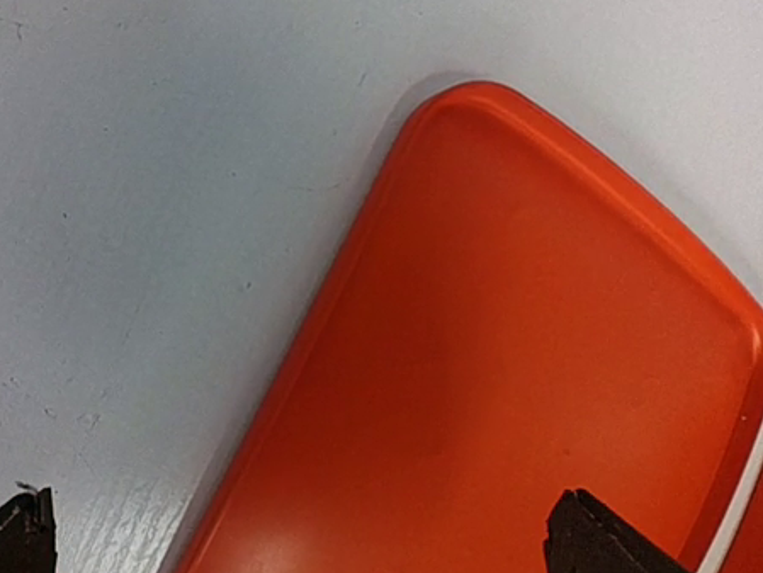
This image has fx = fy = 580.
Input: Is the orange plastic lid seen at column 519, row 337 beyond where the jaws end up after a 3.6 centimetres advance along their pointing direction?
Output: yes
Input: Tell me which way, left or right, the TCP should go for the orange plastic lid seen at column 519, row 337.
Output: right
